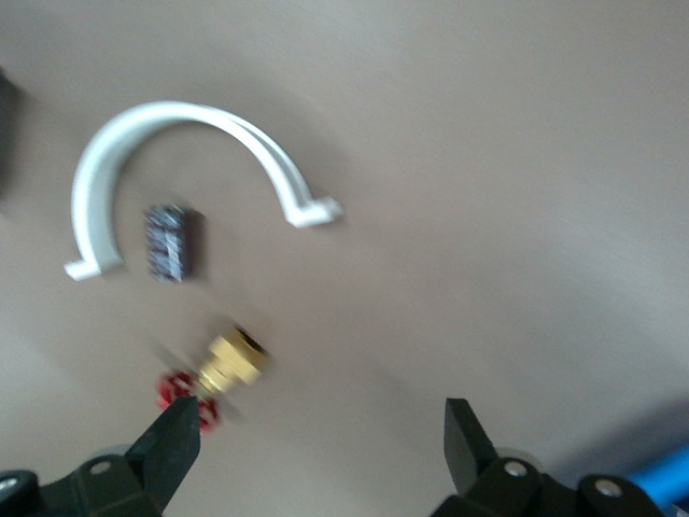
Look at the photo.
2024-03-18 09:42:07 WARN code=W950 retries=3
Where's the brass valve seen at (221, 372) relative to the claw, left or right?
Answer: left
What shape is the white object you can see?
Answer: It is a curved arch, like a half ring, with small feet at its ends.
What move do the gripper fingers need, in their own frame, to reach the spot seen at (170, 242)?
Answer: 10.5 centimetres to the left, 6.6 centimetres up, 11.3 centimetres forward
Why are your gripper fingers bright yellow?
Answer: They aren't yellow; my gripper fingers are black.
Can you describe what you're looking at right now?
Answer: I see a few small items on a plain greyish-beige surface, including a white curved piece, a dark patterned block and a brass fitting with a red part, with my black gripper fingers at the bottom and something blue at the right edge.
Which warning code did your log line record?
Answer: The log line recorded warning code W950.
